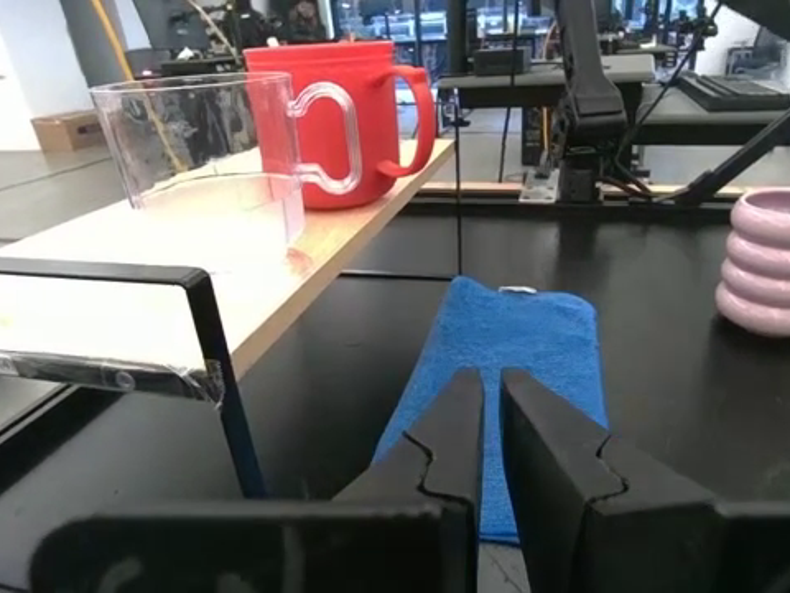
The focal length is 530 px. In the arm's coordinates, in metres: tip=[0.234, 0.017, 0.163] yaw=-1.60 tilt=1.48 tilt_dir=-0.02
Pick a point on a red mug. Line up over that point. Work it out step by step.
Red mug: pixel (323, 114)
Where the gripper would land: below the image
Error right in the image ≈ -0.059 m
Error up in the image ≈ 0.146 m
Image right, in the arm's axes = (cos(yaw), sin(yaw)) = (cos(-1.60), sin(-1.60)) = (-0.029, -1.000)
Image up, in the arm's axes = (-sin(yaw), cos(yaw)) = (1.000, -0.029)
Move = error right × image right + error up × image up = -0.059 × (-0.029, -1.000) + 0.146 × (1.000, -0.029) = (0.148, 0.055) m
Goal = tip + move = (0.234, 0.017) + (0.148, 0.055) = (0.382, 0.072) m
Length of the move = √(0.148² + 0.055²) = 0.158 m
Already lined up (within 0.02 m)? 0.158 ≥ 0.02, so no
